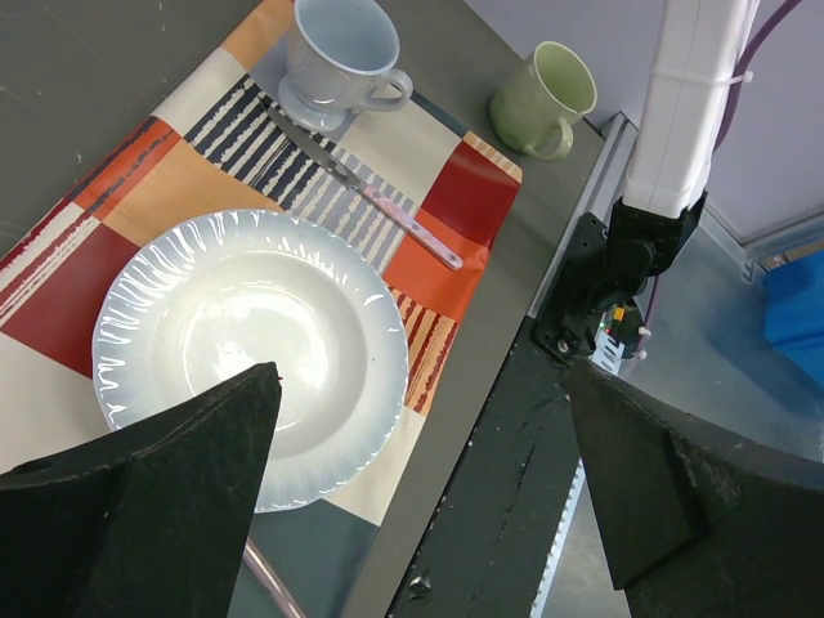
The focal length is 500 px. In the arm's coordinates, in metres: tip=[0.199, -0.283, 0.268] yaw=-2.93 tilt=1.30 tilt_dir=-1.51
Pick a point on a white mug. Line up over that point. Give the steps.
White mug: at (344, 44)
Spot straight below the gripper: (264, 456)
Offset right in the picture ≈ 0.014 m
Offset up in the picture ≈ 0.331 m
Picture right, in the arm's axes = (cos(yaw), sin(yaw)) = (cos(-2.93), sin(-2.93)) = (-0.978, -0.210)
Picture up, in the arm's axes = (-sin(yaw), cos(yaw)) = (0.210, -0.978)
Move = offset right × picture right + offset up × picture up = 0.014 × (-0.978, -0.210) + 0.331 × (0.210, -0.978) = (0.056, -0.327) m
Goal = tip + move = (0.199, -0.283) + (0.056, -0.327) = (0.255, -0.610) m
Length of the move = √(0.056² + (-0.327)²) = 0.332 m
Lined up before the move (within 0.02 m)? 0.332 ≥ 0.02, so no
